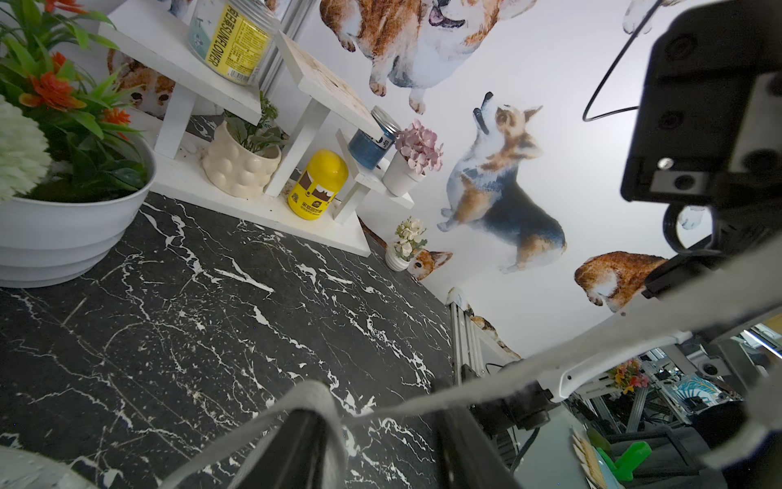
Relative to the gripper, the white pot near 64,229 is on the left.
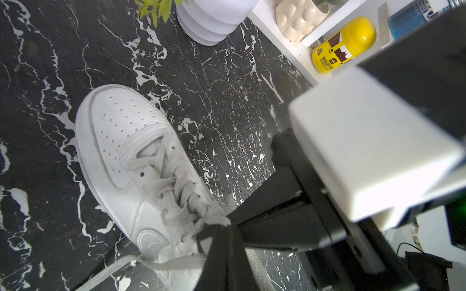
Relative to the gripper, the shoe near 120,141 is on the left.
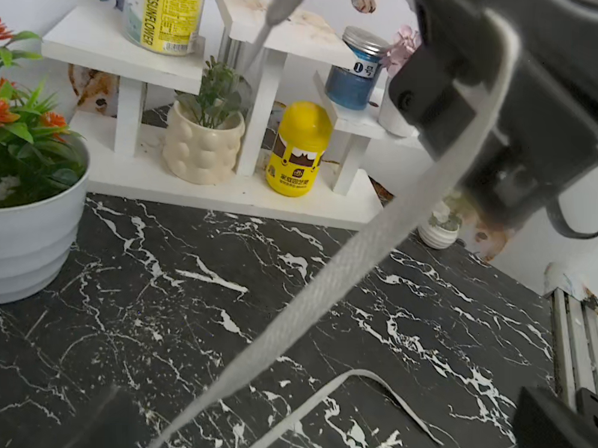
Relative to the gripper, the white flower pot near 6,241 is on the left.
